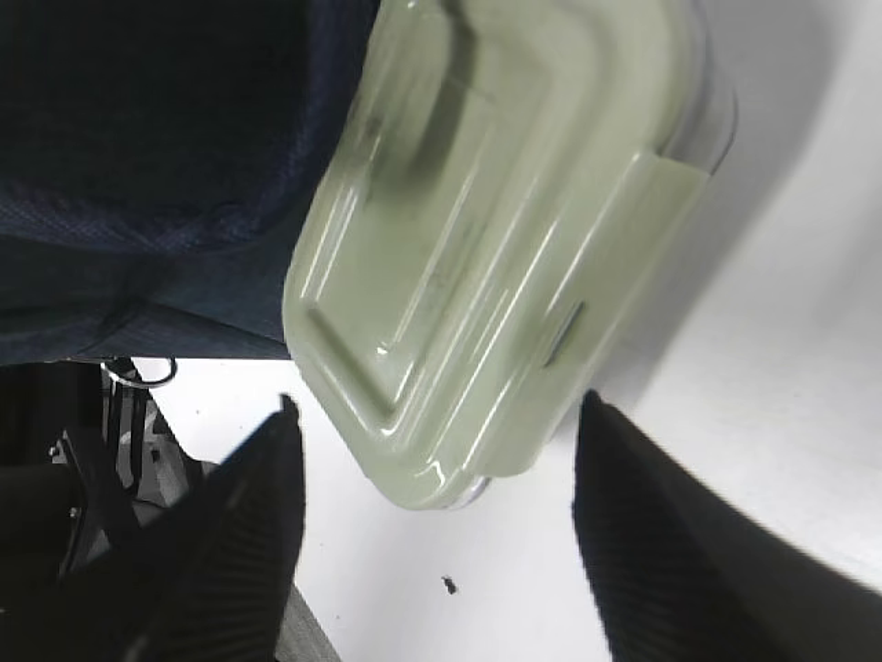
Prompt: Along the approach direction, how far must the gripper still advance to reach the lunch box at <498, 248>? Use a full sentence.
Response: Along the gripper's pointing direction, the lunch box at <498, 248> lies ahead of the fingertips by 4.2 cm.

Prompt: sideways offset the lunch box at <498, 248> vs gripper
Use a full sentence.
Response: The side offset from the fingertips to the lunch box at <498, 248> works out to 1.4 cm right.

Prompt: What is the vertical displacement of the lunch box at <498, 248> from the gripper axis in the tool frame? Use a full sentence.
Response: To line the gripper up with the lunch box at <498, 248> in its own frame, it must move 2.3 cm up.

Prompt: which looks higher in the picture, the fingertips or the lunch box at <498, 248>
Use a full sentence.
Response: The lunch box at <498, 248> is higher in the picture.

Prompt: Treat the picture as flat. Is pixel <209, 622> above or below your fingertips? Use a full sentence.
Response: Pixel <209, 622> appears below the fingertips in the picture.

